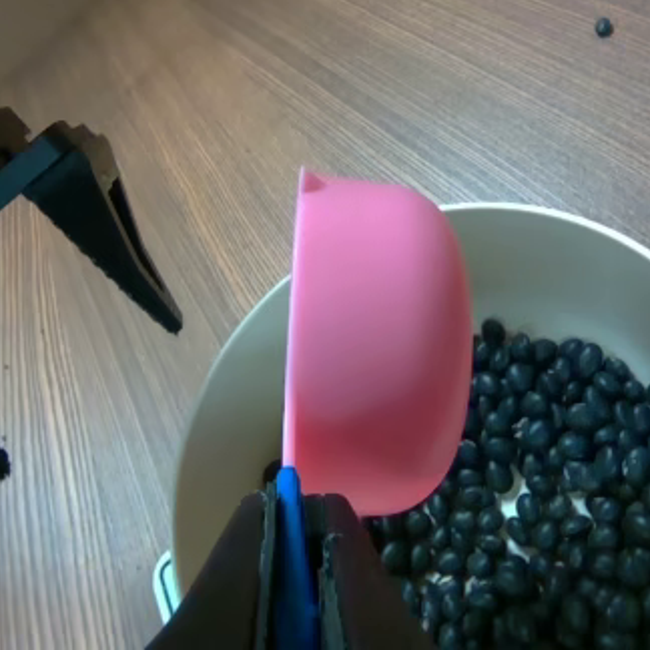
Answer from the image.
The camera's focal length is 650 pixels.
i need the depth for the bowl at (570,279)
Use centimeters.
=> It's about 20.4 cm away.
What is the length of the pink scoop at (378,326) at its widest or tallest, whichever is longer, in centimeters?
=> Maybe 6.8 cm.
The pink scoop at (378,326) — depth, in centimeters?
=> About 12.2 cm.
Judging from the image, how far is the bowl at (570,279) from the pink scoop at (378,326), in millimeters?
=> It comes to 109 mm.
